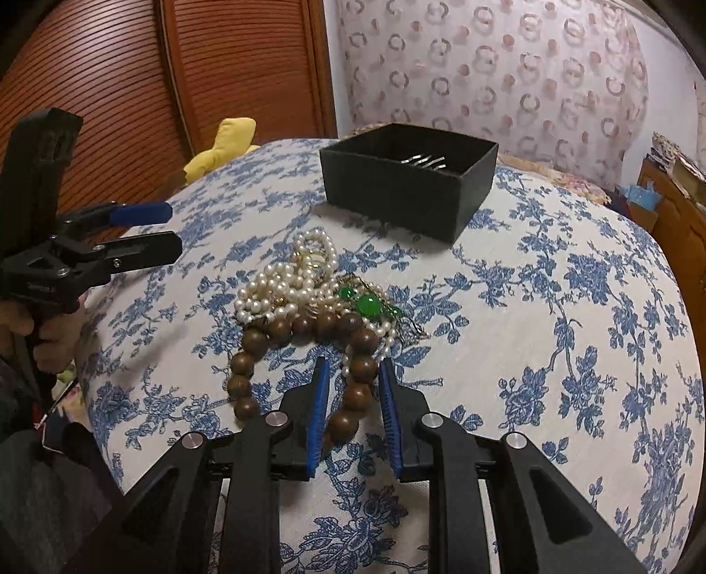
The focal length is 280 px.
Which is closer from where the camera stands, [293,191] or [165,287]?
[165,287]

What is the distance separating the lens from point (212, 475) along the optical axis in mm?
56

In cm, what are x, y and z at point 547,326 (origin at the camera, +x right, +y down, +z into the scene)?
(12.2, 2.4, 14.2)

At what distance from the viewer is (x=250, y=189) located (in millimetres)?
315

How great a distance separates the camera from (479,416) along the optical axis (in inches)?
4.43

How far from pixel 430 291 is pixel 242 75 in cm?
108.4

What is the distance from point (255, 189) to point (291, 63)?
106.9cm

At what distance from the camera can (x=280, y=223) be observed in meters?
0.246

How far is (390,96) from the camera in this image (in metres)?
1.778

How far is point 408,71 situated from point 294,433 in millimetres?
2261

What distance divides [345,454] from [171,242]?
0.139m

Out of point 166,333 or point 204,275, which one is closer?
point 166,333

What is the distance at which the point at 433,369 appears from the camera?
0.134 meters

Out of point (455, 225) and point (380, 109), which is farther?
point (380, 109)

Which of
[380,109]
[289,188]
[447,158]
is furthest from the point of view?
[380,109]

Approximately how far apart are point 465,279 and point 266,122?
3.667 feet

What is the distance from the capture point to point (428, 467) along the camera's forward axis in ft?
0.200

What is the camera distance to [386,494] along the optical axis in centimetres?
9.3

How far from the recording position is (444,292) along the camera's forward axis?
6.68 inches

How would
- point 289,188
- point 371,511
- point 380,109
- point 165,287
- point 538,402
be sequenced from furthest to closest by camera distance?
point 380,109
point 289,188
point 165,287
point 538,402
point 371,511

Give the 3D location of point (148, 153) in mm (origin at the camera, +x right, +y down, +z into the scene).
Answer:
(-638, -427, 617)

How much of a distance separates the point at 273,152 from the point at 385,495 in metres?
0.483

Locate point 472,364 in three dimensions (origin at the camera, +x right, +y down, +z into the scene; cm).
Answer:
(6.3, 4.1, 13.3)
